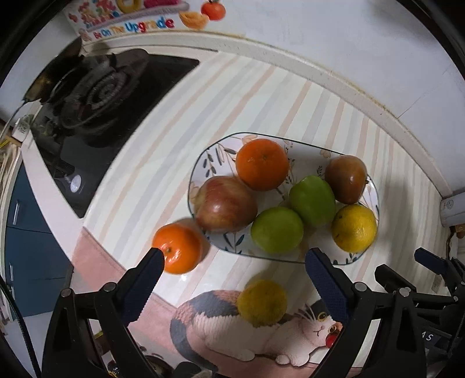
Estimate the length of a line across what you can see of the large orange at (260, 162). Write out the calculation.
Actual size ≈ 6.1 cm
Edges: (243, 145), (281, 183)
Apparent size = √((281 - 243)² + (183 - 145)²) = 54 px
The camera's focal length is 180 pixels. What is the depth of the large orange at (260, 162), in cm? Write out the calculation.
Depth = focal length × actual size / apparent size = 180 × 6.1 / 54 = 20.3 cm
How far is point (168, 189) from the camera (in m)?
0.245
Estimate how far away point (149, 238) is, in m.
0.230
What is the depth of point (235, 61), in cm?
30.4
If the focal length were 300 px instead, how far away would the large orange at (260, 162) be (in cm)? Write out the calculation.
Depth = focal length × actual size / apparent size = 300 × 6.1 / 54 = 33.9 cm
